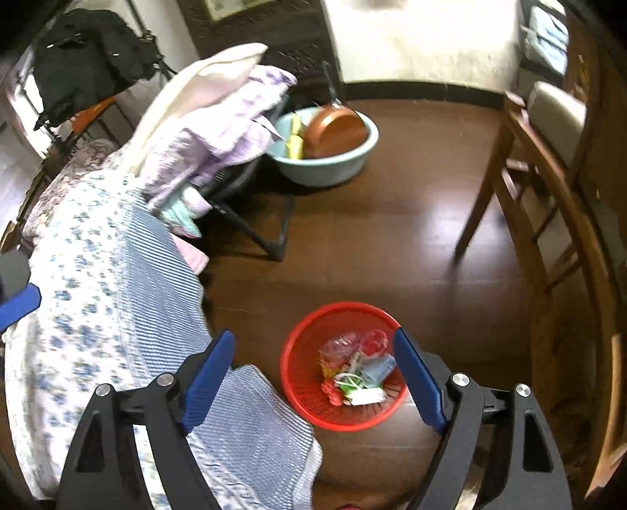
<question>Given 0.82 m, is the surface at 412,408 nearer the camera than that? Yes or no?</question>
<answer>Yes</answer>
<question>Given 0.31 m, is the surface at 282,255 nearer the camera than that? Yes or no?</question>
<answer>No</answer>
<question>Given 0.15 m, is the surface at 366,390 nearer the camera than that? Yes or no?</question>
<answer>No</answer>
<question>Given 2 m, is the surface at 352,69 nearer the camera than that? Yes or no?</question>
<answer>Yes</answer>
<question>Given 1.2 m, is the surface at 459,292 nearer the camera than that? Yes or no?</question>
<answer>Yes</answer>
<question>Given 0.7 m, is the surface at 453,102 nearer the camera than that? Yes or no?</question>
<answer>No</answer>
